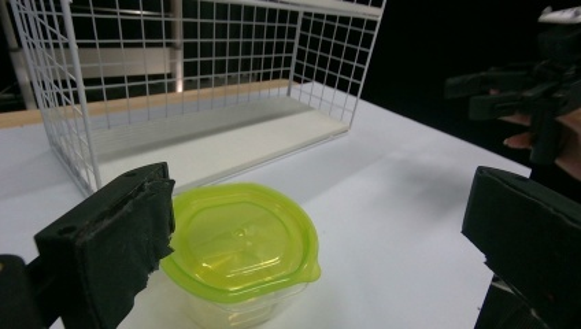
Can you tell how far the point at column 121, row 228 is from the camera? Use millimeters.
Depth: 62mm.
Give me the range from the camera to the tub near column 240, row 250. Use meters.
Maybe 0.185m.
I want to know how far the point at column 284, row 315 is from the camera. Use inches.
The depth is 8.5in.
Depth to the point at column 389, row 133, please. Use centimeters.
56.0cm or so.
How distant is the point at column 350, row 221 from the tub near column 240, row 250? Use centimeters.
They're about 16.7cm apart.
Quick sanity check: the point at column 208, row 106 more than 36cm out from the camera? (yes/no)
Yes
